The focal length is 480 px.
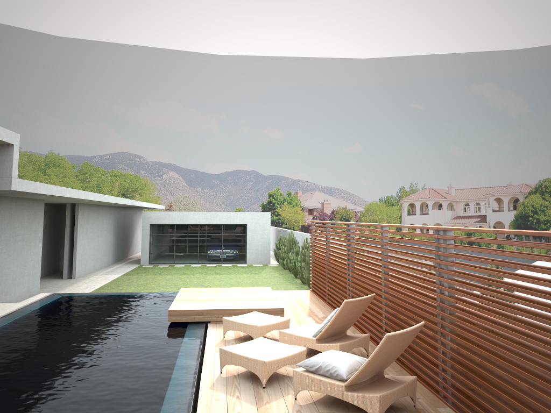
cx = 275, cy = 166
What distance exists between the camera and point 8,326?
798 centimetres

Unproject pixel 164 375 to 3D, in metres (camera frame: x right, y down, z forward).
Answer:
(-1.28, 2.43, 5.52)

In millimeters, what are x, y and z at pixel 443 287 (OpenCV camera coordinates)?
(1686, 1218, 4769)

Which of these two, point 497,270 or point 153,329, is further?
point 153,329

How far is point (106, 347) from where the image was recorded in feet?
22.0

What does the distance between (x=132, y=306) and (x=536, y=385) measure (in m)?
8.02

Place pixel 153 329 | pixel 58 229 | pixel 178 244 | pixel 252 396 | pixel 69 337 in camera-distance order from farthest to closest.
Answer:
pixel 178 244
pixel 58 229
pixel 153 329
pixel 69 337
pixel 252 396

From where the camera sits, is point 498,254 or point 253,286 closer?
point 498,254

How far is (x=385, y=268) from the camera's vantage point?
256 inches

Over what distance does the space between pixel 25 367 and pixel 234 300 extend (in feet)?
13.0

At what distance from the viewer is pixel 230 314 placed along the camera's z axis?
8.23 metres

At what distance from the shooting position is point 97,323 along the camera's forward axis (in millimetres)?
8200

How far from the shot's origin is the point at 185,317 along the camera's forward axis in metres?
8.14

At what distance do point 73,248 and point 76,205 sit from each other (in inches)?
67.7

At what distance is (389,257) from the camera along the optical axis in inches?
248

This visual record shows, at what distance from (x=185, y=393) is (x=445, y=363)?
269 centimetres

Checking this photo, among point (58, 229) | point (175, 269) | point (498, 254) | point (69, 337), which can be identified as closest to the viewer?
point (498, 254)

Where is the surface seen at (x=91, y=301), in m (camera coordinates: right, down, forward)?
(-4.00, 2.93, 10.32)

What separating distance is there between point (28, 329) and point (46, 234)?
1304 cm

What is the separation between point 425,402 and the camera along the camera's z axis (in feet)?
15.6

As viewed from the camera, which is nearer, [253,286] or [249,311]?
[249,311]

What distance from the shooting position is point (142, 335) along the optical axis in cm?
740

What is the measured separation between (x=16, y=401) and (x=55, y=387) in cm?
44
